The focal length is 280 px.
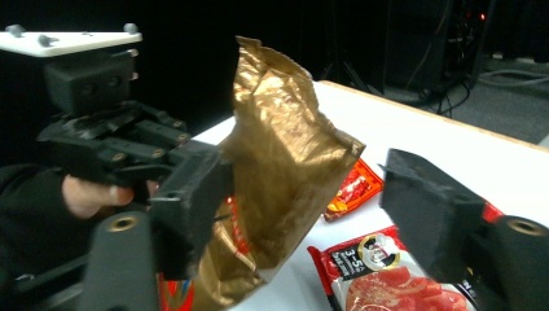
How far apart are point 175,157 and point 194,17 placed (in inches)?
42.18

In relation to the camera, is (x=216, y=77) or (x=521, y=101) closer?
(x=216, y=77)

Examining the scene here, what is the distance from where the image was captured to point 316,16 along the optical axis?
1.46 m

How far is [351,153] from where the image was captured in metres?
0.10

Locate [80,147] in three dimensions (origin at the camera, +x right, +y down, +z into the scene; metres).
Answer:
(-0.113, -0.005, 0.164)

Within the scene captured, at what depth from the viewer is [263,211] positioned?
0.12 meters

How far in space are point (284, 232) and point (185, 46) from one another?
1117 mm

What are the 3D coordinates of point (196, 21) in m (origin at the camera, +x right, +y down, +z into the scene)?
(-0.295, -0.515, 1.071)

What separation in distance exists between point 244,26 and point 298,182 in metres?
1.26

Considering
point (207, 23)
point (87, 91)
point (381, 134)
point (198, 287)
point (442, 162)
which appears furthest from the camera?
point (207, 23)

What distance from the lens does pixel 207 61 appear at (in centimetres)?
116.1

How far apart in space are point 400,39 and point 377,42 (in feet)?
0.37

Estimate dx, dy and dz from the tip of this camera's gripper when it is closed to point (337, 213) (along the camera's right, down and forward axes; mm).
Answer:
(70, 62, 233)

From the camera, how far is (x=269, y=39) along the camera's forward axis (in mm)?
1339

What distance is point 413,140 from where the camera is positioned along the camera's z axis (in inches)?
17.22

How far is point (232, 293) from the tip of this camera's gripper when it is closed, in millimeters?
71

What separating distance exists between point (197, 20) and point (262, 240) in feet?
3.72

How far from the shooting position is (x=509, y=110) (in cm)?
141.5

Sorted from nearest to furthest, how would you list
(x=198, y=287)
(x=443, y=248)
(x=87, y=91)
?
(x=443, y=248), (x=198, y=287), (x=87, y=91)

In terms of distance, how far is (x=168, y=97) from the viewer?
1098 millimetres

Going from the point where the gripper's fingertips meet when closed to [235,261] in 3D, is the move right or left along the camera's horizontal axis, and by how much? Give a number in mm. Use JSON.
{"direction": "left", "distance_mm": 27}

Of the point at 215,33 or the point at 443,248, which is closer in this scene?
the point at 443,248

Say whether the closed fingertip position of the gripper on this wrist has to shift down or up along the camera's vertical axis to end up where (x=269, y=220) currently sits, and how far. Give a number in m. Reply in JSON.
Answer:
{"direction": "down", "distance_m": 0.019}

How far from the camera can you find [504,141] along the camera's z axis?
1.307 feet

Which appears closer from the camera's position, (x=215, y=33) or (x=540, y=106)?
(x=215, y=33)

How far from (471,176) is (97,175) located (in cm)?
41.2

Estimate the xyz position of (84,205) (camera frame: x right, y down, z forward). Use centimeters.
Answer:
(-13.6, 3.5, 20.1)
